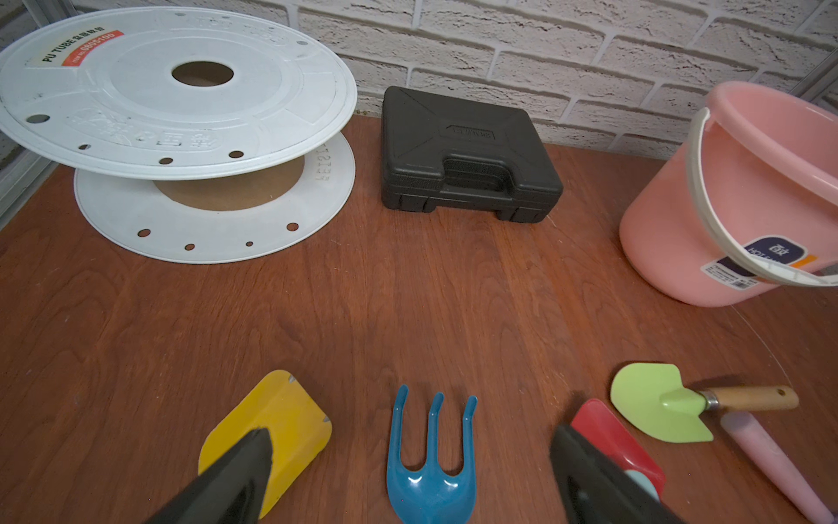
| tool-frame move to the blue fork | 0.014 m to the right; 0.158 m down; 0.063 m forward |
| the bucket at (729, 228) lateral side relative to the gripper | right |
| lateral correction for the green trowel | right |
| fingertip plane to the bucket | 0.213 m |
